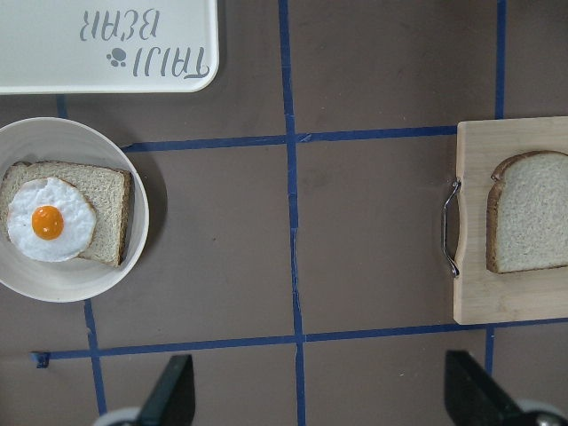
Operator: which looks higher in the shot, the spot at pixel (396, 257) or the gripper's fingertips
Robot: the spot at pixel (396, 257)
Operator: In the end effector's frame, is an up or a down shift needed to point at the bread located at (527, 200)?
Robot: up
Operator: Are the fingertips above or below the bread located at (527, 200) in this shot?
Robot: below
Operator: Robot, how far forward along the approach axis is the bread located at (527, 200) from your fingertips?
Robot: about 30.1 centimetres
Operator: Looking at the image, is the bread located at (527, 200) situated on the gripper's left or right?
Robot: right
